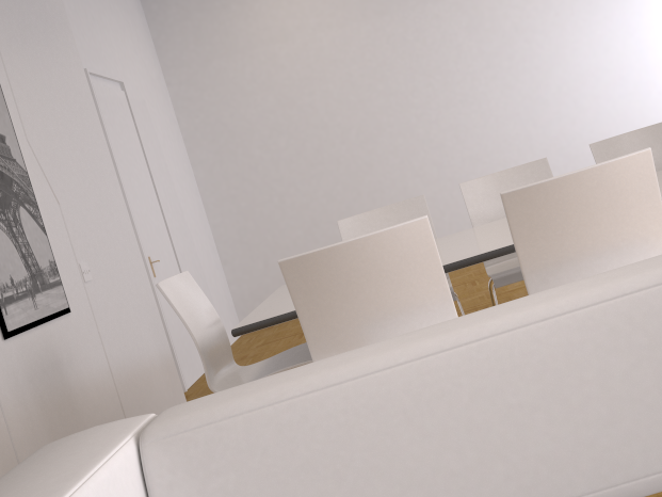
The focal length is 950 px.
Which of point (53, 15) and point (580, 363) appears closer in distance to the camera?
point (580, 363)

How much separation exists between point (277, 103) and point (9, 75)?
14.2ft

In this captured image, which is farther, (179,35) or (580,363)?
(179,35)

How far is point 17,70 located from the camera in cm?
527

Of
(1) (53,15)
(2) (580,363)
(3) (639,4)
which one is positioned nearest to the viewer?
(2) (580,363)

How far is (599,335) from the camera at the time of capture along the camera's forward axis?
118cm

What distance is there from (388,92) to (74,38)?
358 cm

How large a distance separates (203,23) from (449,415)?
8.52m

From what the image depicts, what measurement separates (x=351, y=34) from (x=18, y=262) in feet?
17.4

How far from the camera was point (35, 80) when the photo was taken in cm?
550

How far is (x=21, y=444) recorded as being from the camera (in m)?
4.17

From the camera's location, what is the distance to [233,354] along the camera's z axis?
8.22 m

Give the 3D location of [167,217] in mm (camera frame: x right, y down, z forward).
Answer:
(-1355, -268, 8030)

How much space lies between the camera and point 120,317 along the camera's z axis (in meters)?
5.76

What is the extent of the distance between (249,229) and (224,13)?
2134 millimetres

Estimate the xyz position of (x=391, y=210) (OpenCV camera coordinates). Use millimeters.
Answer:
(316, -197, 4896)

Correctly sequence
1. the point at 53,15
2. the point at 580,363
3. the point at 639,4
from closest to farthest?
the point at 580,363 → the point at 53,15 → the point at 639,4

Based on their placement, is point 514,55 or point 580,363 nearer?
point 580,363

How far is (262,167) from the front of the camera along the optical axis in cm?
933

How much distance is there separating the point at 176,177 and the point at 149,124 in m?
0.60

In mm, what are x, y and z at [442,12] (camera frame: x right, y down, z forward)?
(1089, -2303, 9046)

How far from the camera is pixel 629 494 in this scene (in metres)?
1.17

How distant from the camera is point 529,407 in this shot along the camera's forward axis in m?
1.18
